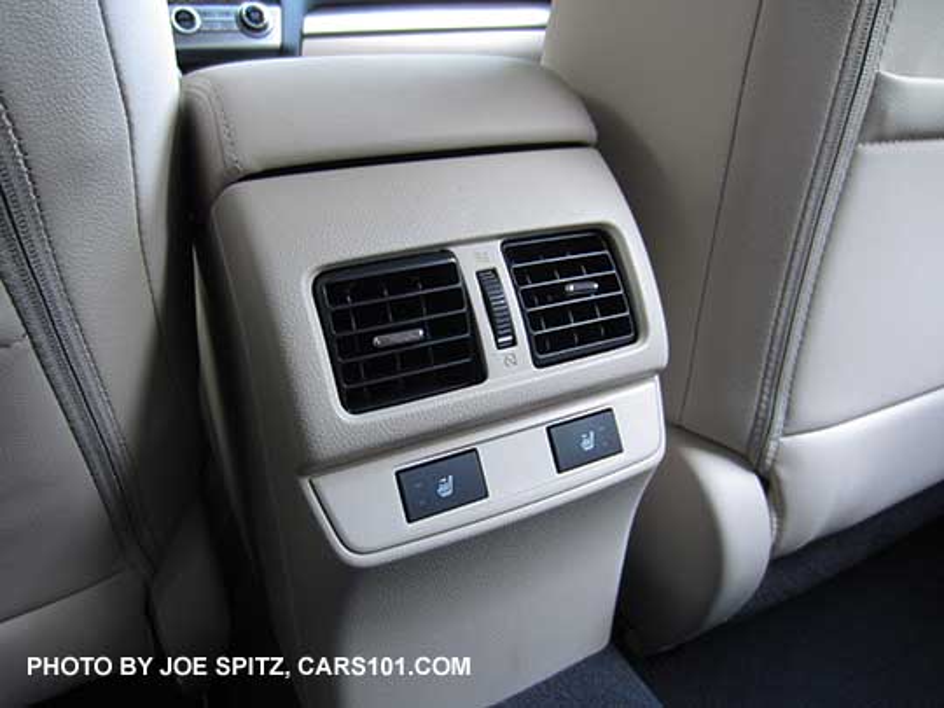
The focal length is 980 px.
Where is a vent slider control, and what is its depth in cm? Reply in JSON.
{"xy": [497, 308], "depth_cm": 45.6}
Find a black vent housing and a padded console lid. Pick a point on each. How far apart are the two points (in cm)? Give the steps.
Black vent housing: at (399, 331), depth ≈ 44.0 cm
Padded console lid: at (369, 111), depth ≈ 45.8 cm
Difference across the image ≈ 10.4 cm
Depth difference = 45.8 − 44.0 = 1.8 cm
Straight-line distance = √(difference across the image² + depth difference²) = √(10.4² + 1.8²) = 10.6 cm
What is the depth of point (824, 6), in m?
0.436
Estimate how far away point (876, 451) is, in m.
0.583
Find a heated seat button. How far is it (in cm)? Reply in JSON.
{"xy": [441, 485], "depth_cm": 45.2}
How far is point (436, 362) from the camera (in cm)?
44.7
